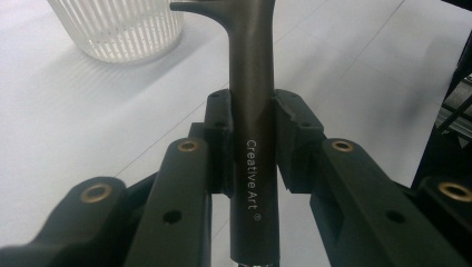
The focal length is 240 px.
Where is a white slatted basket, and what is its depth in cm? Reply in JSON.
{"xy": [125, 30], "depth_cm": 22.6}
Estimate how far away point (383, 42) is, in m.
0.33
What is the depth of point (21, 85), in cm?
23.6
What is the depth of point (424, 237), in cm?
4.8
